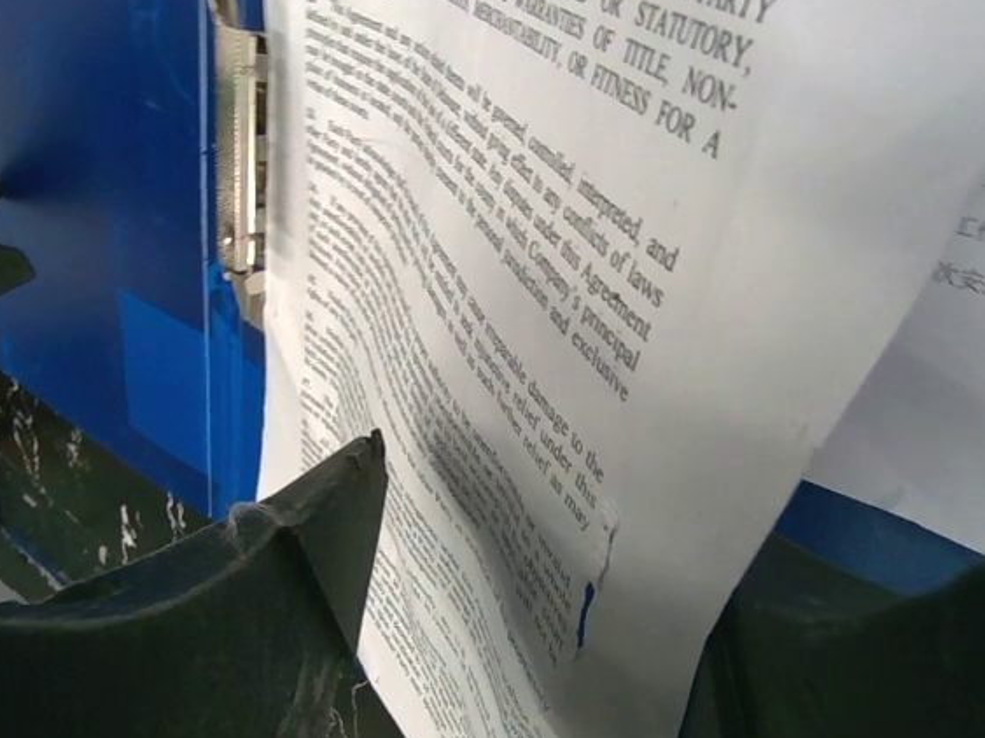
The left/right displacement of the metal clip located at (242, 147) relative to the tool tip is 7.9 centimetres left.
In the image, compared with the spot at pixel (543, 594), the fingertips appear higher.
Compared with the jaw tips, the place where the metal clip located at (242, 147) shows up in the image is higher.
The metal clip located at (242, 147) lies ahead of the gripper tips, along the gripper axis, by 11.6 centimetres.
